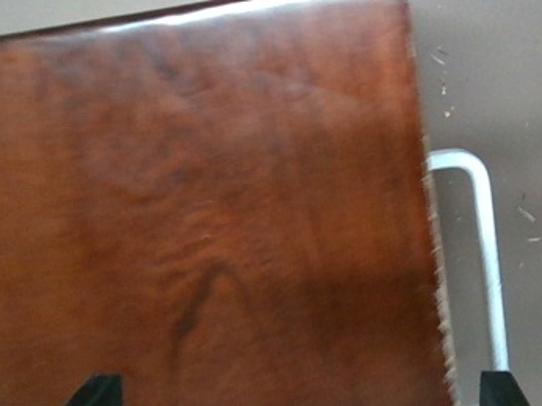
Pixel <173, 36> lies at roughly 259 mm from the camera.
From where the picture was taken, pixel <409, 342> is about 283 mm away.
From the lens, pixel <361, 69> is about 252 mm away.
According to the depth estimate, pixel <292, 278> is 282 mm from the camera.
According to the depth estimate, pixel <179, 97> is 266 mm from the camera.
